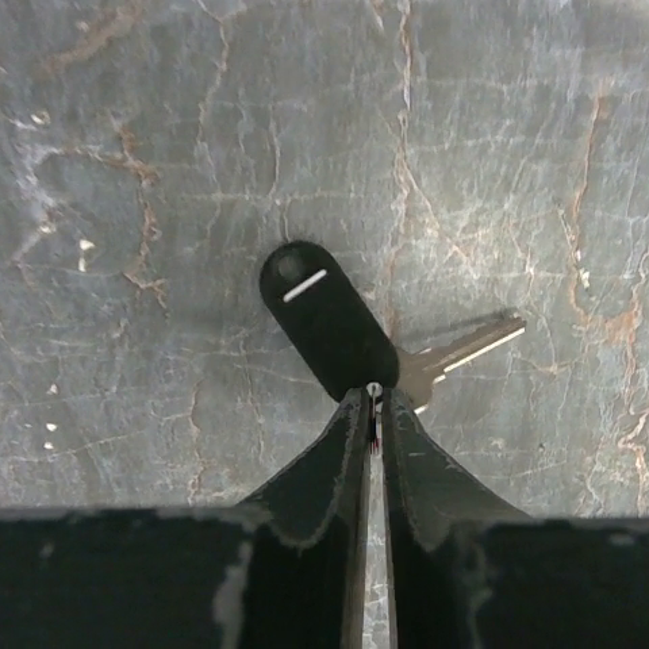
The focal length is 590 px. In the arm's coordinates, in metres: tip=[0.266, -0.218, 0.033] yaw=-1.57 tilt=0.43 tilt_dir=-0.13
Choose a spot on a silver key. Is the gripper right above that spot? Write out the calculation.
Silver key: at (426, 365)
Where the gripper would land: (371, 363)
Gap right in the image ≈ 0.017 m
Gap up in the image ≈ -0.005 m
Image right, in the arm's axes = (cos(yaw), sin(yaw)) = (cos(-1.57), sin(-1.57)) = (0.001, -1.000)
Image up, in the arm's axes = (-sin(yaw), cos(yaw)) = (1.000, 0.001)
Move = gap right × image right + gap up × image up = 0.017 × (0.001, -1.000) + (-0.005) × (1.000, 0.001) = (-0.005, -0.017) m
Goal = tip + move = (0.266, -0.218) + (-0.005, -0.017) = (0.261, -0.235) m
Length of the move = √((-0.005)² + (-0.017)²) = 0.018 m
Lined up (within 0.02 m)? 0.018 < 0.02, so yes
